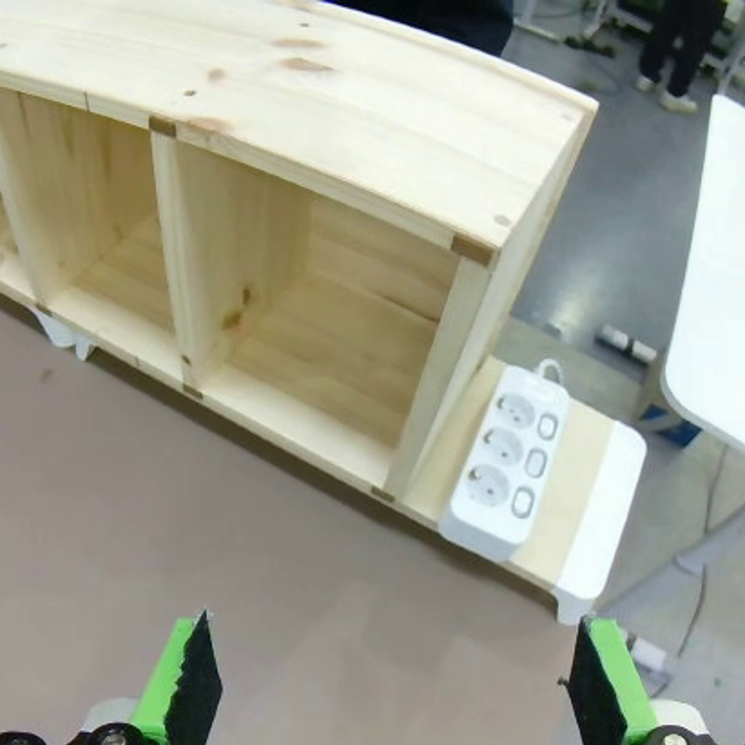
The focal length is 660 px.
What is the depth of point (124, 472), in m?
0.58
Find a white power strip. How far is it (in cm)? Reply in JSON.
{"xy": [488, 517], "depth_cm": 51.2}
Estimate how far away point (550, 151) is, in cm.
35.3
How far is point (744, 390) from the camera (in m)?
0.79
